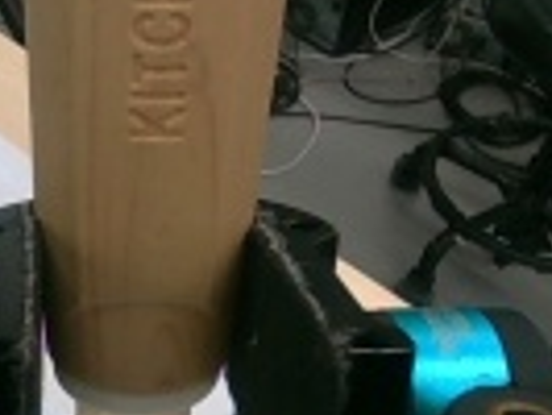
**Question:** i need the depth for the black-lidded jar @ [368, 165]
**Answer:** There isn't a black-lidded jar in this view.

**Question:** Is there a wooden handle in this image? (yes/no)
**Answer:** yes

